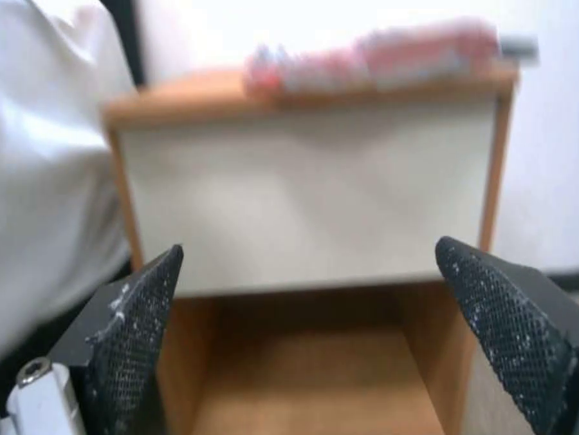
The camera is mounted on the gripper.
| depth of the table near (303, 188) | 32.5 centimeters. |
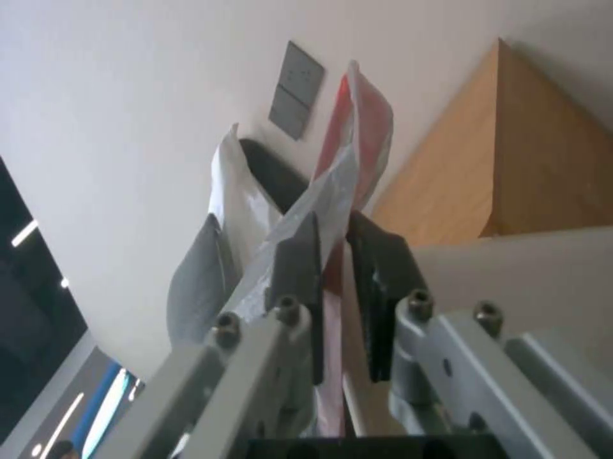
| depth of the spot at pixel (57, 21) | 89.1 centimeters. |
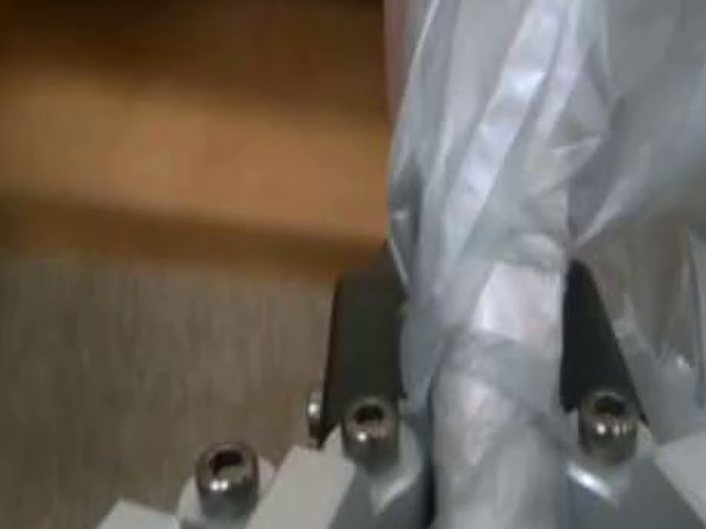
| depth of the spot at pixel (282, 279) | 55.5 centimeters. |
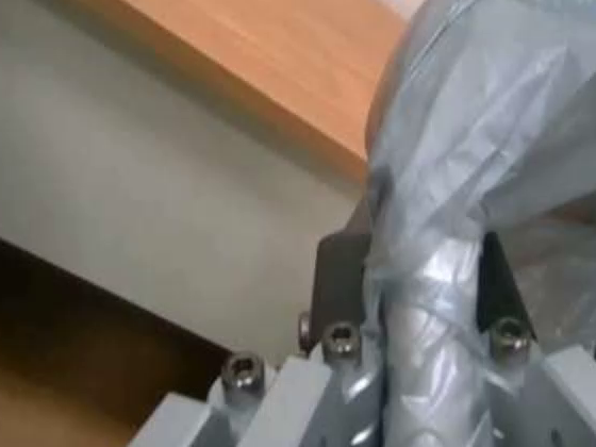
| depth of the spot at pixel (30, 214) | 36.3 centimeters. |
